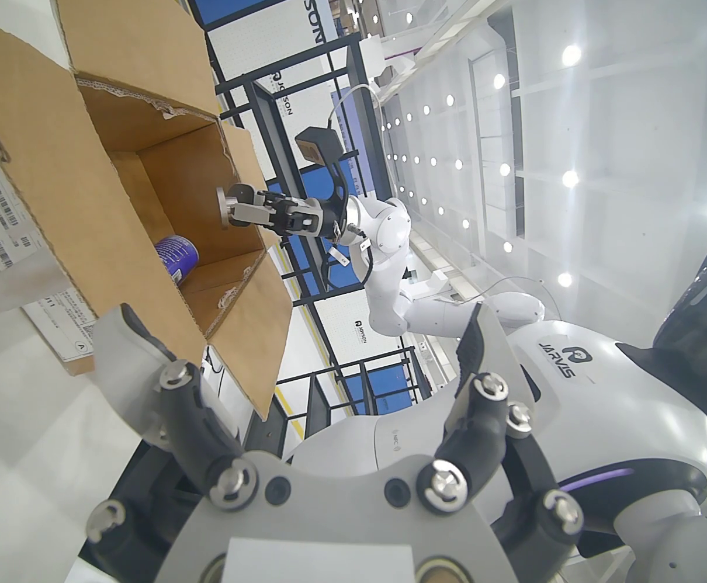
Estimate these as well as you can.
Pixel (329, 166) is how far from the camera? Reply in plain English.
Pixel (329, 166) sits about 1.2 feet away.

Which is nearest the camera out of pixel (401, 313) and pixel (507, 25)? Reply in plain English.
I'd say pixel (401, 313).

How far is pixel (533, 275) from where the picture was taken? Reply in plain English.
18.0 feet, roughly.

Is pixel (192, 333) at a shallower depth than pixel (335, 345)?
yes

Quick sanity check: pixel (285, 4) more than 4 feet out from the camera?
yes

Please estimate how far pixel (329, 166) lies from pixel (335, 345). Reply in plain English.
Approximately 11.5 feet.

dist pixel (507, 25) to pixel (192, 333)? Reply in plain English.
Approximately 21.1 feet.

